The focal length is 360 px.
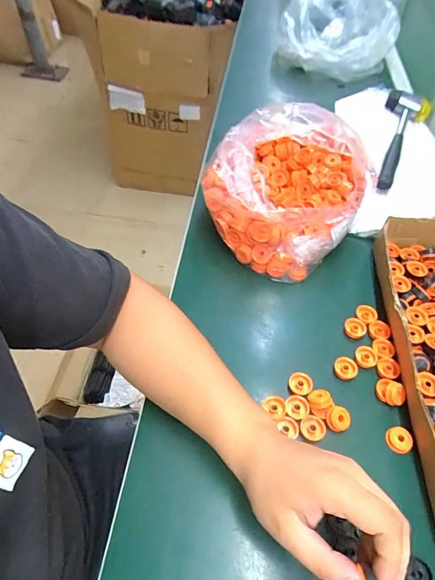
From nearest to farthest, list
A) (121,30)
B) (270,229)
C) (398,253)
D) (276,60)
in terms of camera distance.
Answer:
(270,229), (398,253), (276,60), (121,30)

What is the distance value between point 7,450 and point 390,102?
79.0 cm

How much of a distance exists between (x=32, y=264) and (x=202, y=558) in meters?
0.283

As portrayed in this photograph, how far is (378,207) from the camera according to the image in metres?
0.605

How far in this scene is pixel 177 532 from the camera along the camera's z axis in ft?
1.002

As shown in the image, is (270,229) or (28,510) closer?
(28,510)

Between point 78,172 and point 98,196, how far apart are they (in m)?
0.203

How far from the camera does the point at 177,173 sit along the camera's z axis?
1758mm

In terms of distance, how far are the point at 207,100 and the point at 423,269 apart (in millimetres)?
1321

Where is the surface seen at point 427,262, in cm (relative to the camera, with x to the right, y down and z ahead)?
(28.2, -3.4, 47.2)

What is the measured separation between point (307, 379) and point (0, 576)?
1.066ft

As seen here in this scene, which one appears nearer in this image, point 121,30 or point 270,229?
point 270,229

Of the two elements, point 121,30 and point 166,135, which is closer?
point 121,30

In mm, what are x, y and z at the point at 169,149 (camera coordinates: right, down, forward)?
(-213, -625, 1708)

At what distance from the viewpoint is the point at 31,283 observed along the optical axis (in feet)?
0.922

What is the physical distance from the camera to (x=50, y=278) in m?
0.300

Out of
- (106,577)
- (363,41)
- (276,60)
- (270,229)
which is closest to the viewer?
(106,577)

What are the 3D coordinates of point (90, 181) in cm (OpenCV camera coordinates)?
(-64.5, -54.4, 193.3)

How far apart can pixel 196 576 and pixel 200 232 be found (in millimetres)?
419

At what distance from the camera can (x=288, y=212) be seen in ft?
1.539

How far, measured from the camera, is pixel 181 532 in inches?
12.04

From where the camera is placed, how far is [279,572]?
288 mm

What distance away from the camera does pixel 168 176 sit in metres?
1.781
